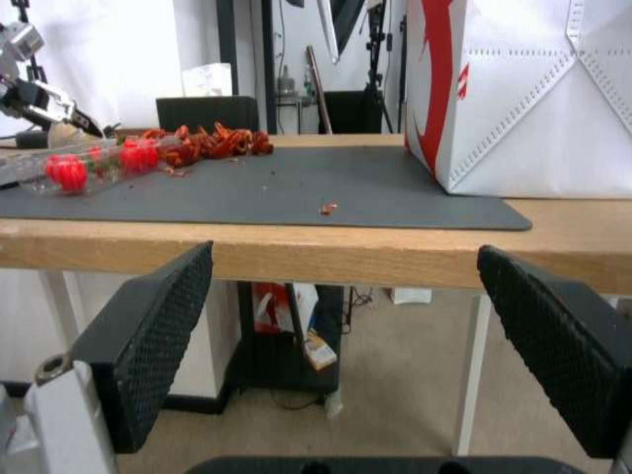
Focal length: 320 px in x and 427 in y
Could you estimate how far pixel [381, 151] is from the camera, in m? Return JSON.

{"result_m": 0.564}

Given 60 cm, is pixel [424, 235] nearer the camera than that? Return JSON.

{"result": true}

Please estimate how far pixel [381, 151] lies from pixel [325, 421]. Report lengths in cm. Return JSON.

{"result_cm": 83.0}

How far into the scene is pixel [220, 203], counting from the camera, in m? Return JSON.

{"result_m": 0.317}

